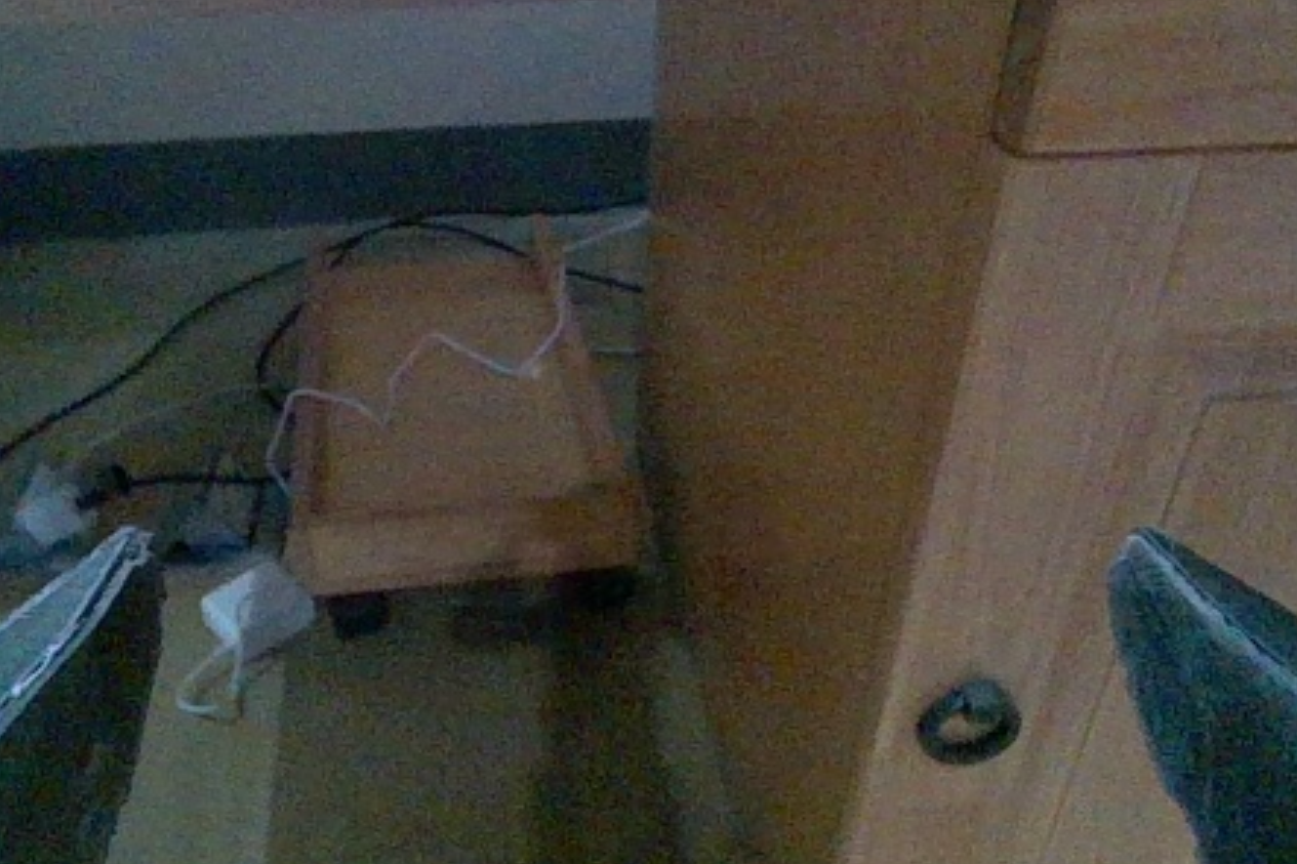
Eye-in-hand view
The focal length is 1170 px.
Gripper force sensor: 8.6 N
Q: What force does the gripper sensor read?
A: 8.6 N
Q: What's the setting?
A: A dim indoor floor area beside wooden furniture.
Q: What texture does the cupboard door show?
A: It has a fine, streaky wood grain.
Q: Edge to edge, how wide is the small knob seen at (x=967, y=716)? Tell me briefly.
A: Approximately 40 millimetres.
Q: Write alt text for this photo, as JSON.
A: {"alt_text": "Dim view between two gripper fingers of a low wooden trolley with loose cables, next to a wooden cupboard."}
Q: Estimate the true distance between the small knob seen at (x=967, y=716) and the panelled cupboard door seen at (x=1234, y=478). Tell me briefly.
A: Around 139 millimetres, point to point.
